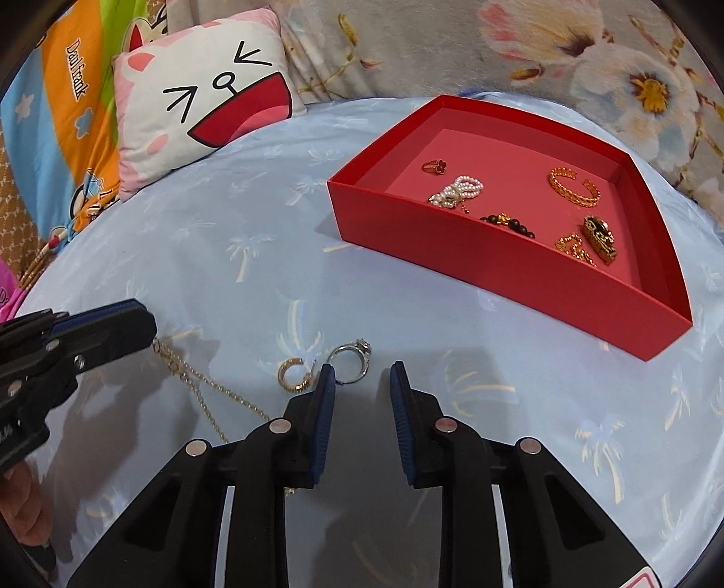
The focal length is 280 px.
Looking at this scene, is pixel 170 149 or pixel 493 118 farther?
pixel 170 149

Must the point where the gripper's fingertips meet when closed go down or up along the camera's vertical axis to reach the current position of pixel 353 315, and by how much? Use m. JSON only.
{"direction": "up", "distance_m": 0.030}

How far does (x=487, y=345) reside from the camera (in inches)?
5.31

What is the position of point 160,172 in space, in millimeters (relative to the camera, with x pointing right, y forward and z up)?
(-339, 339, 220)

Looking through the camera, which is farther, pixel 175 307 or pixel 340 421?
pixel 175 307

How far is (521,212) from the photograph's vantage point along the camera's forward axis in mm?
194

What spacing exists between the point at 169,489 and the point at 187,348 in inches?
4.49

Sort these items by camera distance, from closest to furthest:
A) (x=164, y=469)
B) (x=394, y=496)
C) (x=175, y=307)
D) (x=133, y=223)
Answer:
1. (x=164, y=469)
2. (x=394, y=496)
3. (x=175, y=307)
4. (x=133, y=223)

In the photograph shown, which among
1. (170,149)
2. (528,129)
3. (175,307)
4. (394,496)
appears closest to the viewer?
(394,496)

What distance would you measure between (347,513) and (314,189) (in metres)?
0.250

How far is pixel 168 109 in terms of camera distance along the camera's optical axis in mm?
280

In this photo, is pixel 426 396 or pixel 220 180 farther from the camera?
pixel 220 180

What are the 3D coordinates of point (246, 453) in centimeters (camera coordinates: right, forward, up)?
(-3.2, 6.4, -4.1)

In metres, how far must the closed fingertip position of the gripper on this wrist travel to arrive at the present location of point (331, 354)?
0.022

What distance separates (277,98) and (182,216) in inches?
11.29

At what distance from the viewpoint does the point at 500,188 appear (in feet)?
0.702

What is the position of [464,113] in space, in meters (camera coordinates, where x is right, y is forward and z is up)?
(0.121, 0.265, 0.230)

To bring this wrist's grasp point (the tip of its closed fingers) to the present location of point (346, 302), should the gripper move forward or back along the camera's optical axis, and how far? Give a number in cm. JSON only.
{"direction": "forward", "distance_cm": 3.0}

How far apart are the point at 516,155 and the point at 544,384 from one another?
0.837 ft

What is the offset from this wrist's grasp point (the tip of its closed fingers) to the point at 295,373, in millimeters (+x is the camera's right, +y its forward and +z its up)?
(-35, 3, 2)

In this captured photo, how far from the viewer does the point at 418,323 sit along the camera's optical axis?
0.147 meters

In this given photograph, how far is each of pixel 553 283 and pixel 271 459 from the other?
0.147m

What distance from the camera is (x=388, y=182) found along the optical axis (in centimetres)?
22.1

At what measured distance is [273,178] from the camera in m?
0.273

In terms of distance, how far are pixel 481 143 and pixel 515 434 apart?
30.3cm

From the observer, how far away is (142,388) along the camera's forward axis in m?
0.127

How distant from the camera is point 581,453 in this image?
3.57 inches
